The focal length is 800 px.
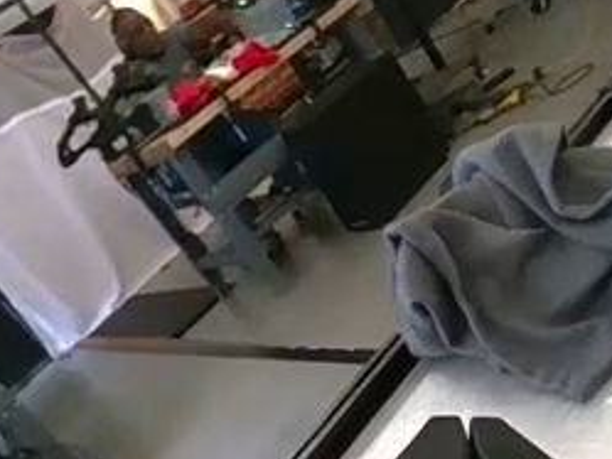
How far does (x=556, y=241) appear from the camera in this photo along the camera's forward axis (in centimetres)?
43.2

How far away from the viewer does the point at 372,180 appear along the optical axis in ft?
12.556

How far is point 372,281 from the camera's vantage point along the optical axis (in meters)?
3.301

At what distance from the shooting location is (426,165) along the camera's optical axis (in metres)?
3.992

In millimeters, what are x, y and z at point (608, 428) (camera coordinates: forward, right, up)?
(356, 143, -94)

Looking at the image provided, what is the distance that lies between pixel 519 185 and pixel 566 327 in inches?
3.45

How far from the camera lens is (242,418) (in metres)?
2.957

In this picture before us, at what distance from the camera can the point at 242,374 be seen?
3.317m

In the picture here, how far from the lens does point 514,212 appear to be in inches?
17.72

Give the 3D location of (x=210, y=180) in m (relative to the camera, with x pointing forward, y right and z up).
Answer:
(3.966, -0.445, 0.227)

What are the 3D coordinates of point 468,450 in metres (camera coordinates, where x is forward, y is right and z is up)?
(0.089, 0.019, -0.026)

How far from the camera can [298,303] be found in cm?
360.3

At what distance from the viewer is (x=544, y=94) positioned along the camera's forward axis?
3.817m
